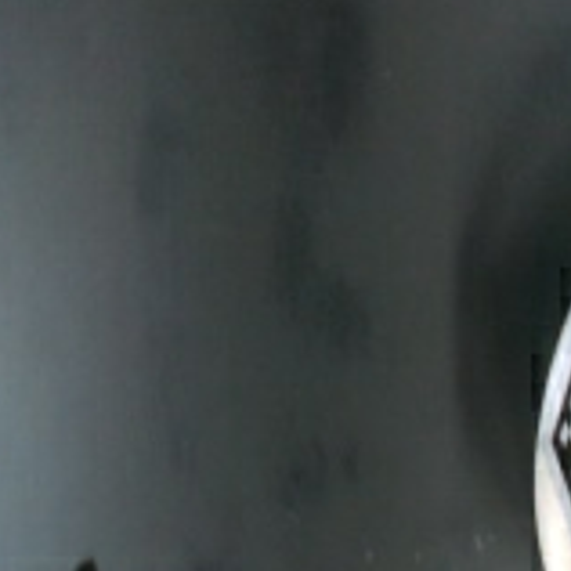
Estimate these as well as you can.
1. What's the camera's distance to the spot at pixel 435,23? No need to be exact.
Maybe 11 cm.
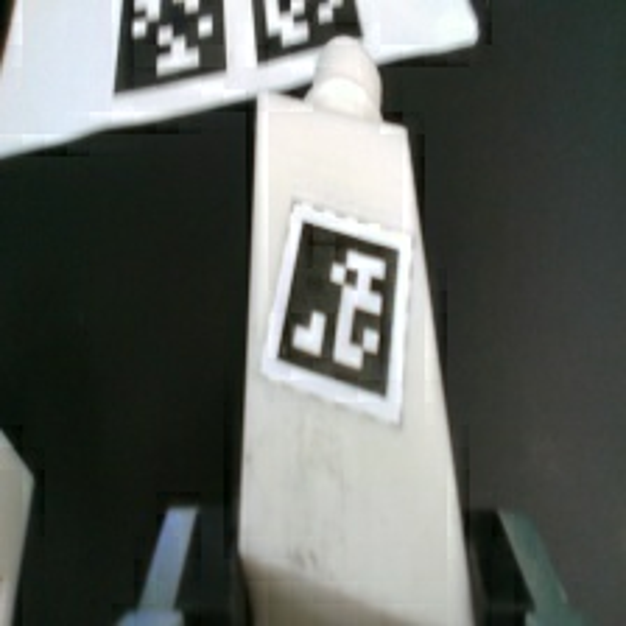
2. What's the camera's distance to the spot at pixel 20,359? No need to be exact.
Maybe 15 cm.
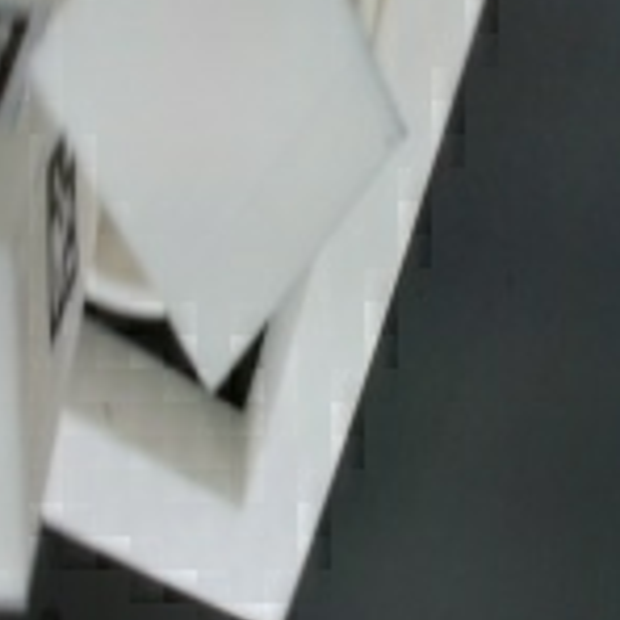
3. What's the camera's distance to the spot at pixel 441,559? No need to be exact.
Maybe 22 cm.
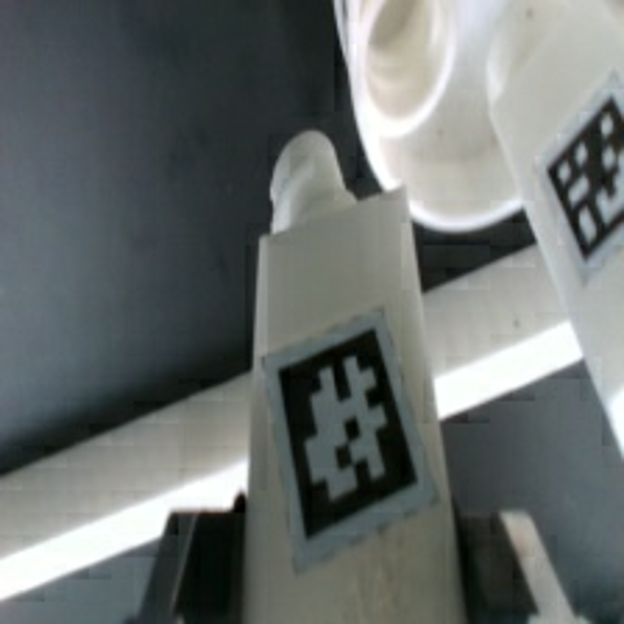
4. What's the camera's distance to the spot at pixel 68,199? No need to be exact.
Maybe 18 cm.
